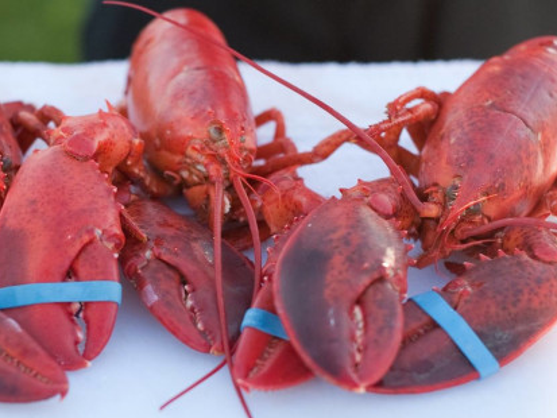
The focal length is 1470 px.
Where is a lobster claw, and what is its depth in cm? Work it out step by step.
Pixel: (60, 250)
Edge pixels: (51, 147), (68, 368)
Size in pixels = sqrt((68 - 51)**2 + (368 - 147)**2) = 222 px
Actual size ~ 11.7 cm
Distance from the camera = focal length * actual size / size in pixels = 1470 * 11.7 / 222 = 77.5 cm
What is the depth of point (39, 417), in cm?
73.9
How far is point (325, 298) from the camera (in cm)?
70.9
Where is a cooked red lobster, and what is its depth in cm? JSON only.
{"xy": [456, 219], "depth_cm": 81.3}
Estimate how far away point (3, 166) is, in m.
0.86
